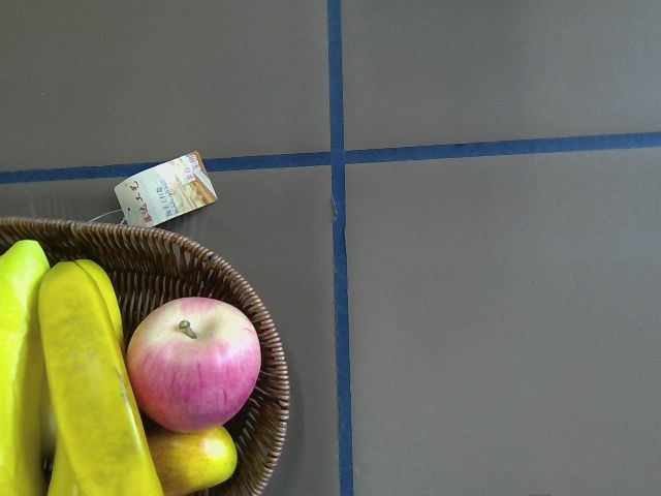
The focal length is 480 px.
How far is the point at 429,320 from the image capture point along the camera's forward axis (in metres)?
0.35

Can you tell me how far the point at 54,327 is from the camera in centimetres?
27.1

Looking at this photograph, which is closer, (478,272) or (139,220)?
(478,272)

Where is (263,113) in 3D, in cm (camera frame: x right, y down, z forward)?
(-5.2, -10.1, 36.4)

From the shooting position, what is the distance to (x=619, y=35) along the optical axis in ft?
1.08

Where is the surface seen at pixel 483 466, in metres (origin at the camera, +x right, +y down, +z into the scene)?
(0.108, 0.157, 0.340)

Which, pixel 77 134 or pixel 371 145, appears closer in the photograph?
pixel 371 145

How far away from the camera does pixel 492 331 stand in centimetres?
34.0

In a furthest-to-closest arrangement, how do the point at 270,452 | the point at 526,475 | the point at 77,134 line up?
the point at 77,134 > the point at 526,475 > the point at 270,452

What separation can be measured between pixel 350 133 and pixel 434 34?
93 mm

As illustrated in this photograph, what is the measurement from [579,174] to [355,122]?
0.531ft

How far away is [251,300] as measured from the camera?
317 millimetres

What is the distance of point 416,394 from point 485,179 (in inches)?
6.40

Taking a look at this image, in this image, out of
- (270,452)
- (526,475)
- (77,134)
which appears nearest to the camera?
(270,452)

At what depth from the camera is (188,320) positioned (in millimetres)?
300

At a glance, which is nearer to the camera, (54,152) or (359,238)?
(359,238)

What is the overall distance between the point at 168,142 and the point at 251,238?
10.1 centimetres

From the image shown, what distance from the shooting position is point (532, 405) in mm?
336

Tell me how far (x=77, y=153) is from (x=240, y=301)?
0.616 feet

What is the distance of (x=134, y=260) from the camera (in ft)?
1.16

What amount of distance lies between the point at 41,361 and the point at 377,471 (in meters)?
0.24

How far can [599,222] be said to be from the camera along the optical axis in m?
0.33

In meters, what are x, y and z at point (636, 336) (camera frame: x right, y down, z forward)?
(0.210, 0.062, 0.328)
